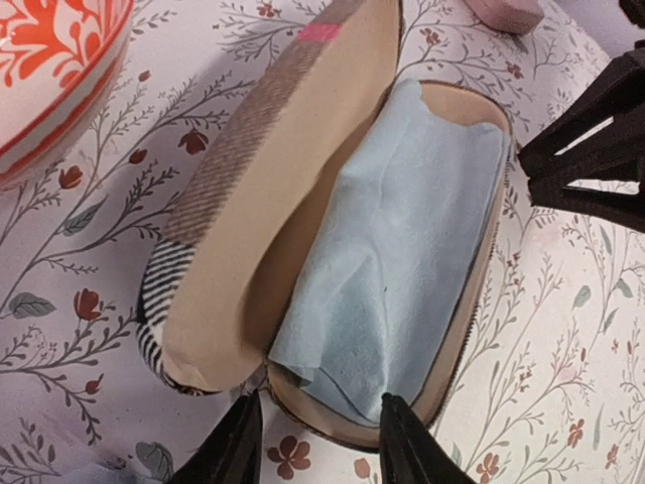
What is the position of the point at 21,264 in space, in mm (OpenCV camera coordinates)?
(-119, 11, 101)

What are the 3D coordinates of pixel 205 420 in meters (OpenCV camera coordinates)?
(-0.041, 0.065, 0.106)

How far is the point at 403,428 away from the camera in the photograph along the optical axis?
0.235 feet

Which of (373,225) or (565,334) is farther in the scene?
(565,334)

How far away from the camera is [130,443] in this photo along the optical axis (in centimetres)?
9.6

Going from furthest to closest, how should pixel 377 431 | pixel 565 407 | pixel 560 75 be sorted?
pixel 560 75 → pixel 565 407 → pixel 377 431

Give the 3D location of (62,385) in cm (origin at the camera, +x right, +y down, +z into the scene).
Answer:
(-9.5, 5.5, 9.4)

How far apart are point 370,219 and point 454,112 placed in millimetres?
75

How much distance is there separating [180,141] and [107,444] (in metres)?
0.123

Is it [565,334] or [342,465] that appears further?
[565,334]

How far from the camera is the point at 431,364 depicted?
0.106 m

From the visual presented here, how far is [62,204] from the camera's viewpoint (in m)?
0.112

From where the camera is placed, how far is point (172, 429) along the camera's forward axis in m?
0.102

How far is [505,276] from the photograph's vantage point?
0.153 metres

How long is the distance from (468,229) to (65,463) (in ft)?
0.594

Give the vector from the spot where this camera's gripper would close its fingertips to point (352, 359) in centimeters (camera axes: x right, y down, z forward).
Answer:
(1.0, -1.3, 1.2)

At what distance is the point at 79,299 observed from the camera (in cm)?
10.5

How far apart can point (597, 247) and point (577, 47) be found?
264 millimetres

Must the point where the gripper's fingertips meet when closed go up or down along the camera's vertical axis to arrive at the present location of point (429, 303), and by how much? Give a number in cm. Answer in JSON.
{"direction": "up", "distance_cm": 2.8}

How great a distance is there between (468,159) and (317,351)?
100 millimetres

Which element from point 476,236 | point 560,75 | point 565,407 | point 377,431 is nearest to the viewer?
point 377,431

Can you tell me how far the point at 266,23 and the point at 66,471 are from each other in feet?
0.751

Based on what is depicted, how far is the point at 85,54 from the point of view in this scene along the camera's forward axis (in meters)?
0.110

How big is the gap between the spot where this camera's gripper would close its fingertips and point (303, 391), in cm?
1.2

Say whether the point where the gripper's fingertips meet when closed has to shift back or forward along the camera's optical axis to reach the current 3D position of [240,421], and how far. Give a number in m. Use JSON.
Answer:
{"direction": "back", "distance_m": 0.019}

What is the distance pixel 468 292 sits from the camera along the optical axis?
11.4cm
